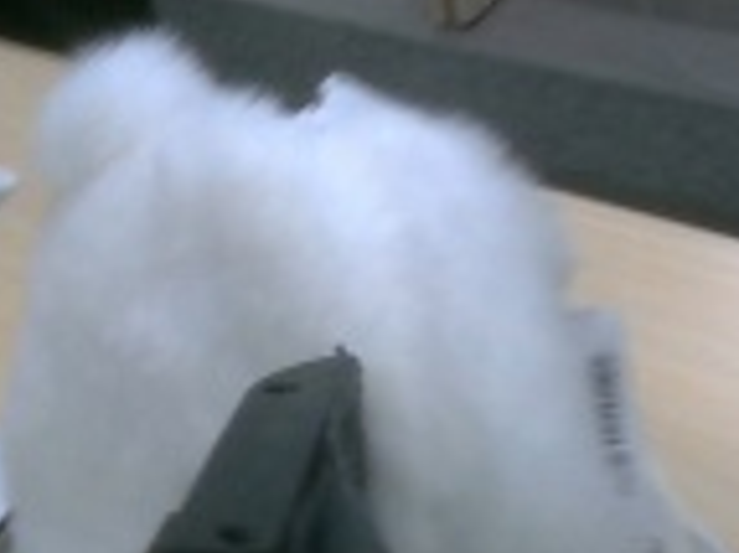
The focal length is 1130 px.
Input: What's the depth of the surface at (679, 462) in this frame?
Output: 30.9 cm
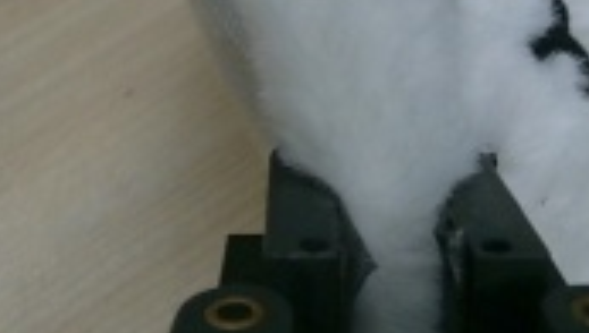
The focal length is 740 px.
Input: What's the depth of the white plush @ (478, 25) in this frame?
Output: 12.9 cm
